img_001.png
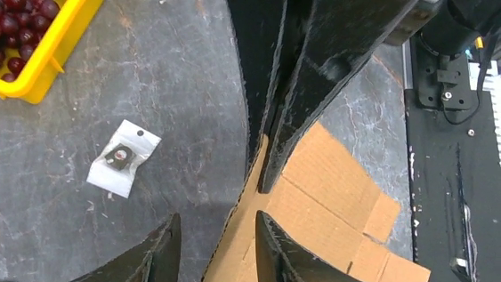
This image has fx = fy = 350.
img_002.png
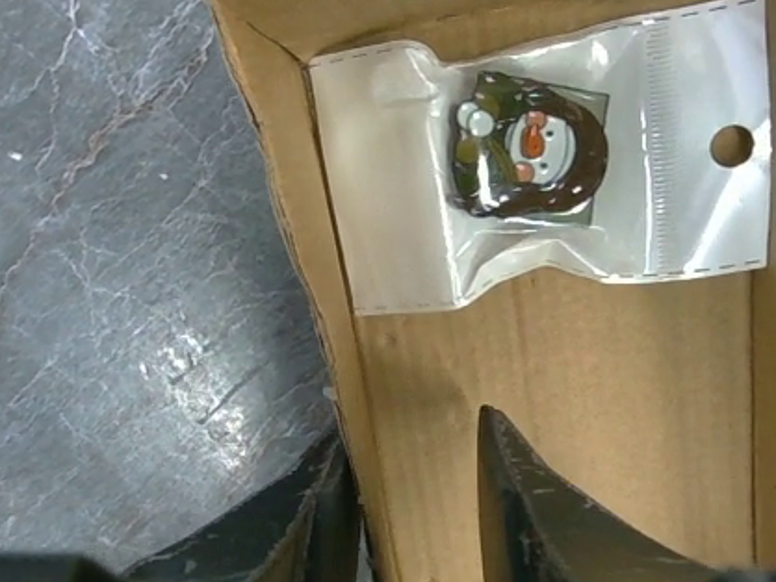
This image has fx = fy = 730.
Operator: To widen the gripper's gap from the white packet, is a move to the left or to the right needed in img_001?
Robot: Right.
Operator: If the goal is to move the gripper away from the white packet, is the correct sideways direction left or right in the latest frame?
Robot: Left.
